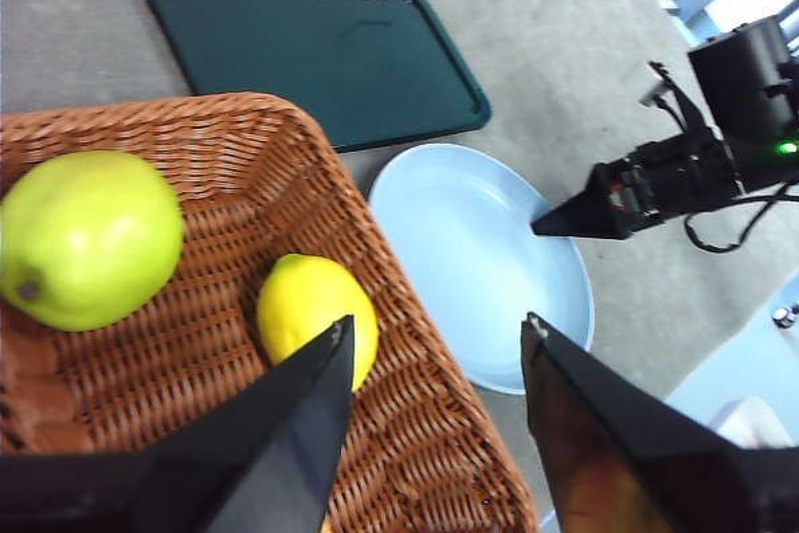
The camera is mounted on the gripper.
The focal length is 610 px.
Which side edge of the image is the basket at pixel (266, 191) not close to, right or left?
=> right
If x-coordinates increased from the right edge toward the left edge, would the green apple have a lower x-coordinate than the lemon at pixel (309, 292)?
=> no
Which way would a fan aimed from the green apple at the lemon push the air, right or left as seen by the camera?
=> right
To set a cup down right next to the basket at pixel (266, 191), which side of the image should it go on, left or right?
=> left
